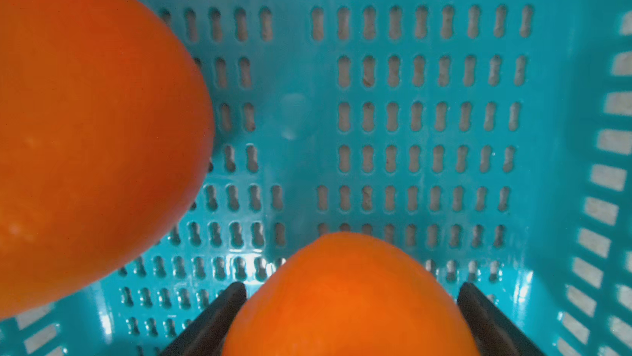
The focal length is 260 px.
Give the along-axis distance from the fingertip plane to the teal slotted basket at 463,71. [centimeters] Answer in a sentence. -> The fingertips would draw level with the teal slotted basket at 463,71 after a forward move of 3.7 cm.
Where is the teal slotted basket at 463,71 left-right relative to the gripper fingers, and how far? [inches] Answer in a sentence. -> The horizontal offset in the image from the tool tip to the teal slotted basket at 463,71 is 1.7 in right.
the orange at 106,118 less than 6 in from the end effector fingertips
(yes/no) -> Yes.
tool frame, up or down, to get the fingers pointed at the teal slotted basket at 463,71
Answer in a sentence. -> To aim directly at the teal slotted basket at 463,71, the end effector must shift, in its own frame, up.
